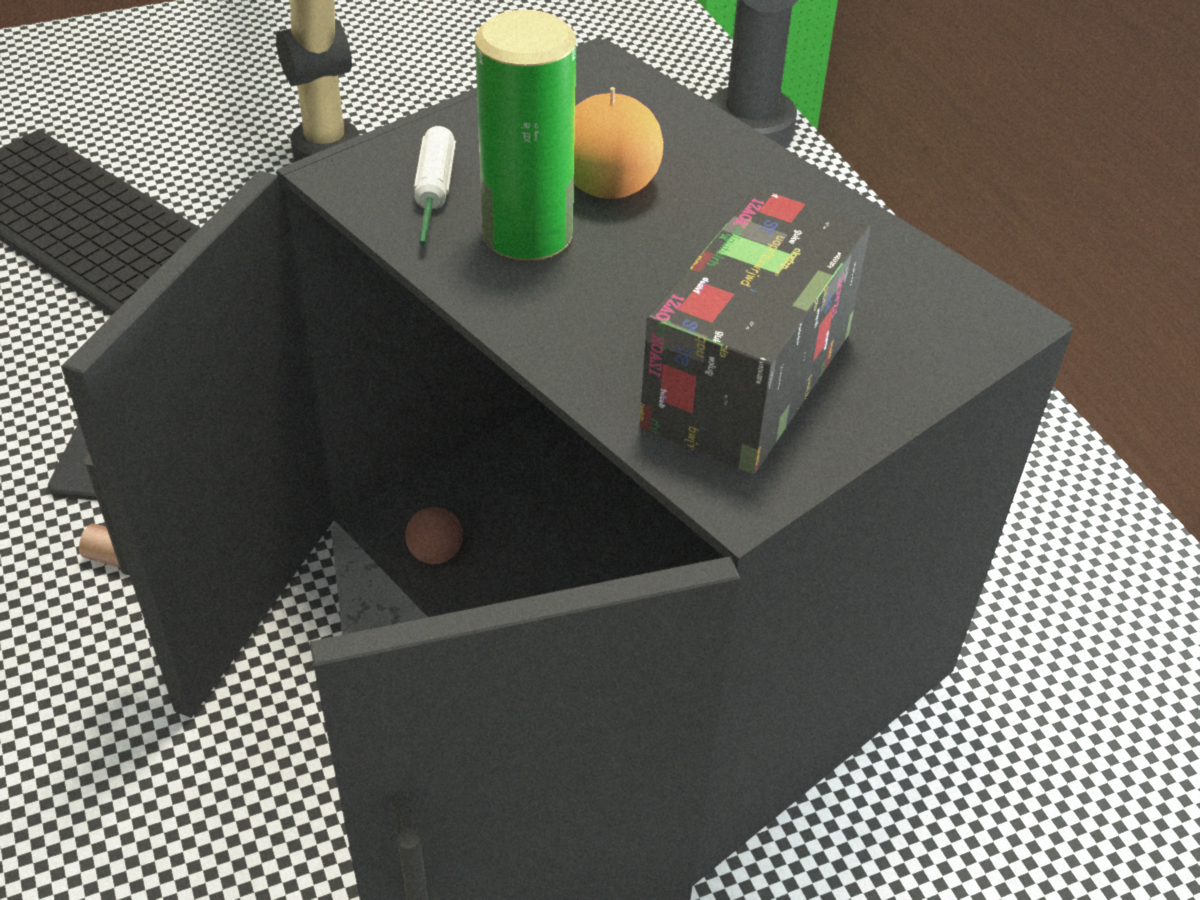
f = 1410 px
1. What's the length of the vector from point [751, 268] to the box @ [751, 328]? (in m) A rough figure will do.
Just about 0.05 m.
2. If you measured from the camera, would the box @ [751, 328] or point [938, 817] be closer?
Should be the box @ [751, 328].
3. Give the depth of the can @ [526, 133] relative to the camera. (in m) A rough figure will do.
It's about 0.75 m away.
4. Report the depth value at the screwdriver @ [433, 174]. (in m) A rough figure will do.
Maybe 0.84 m.
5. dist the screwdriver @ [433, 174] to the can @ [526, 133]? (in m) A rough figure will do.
Roughly 0.11 m in a straight line.
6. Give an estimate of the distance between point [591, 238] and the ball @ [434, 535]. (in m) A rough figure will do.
0.30 m
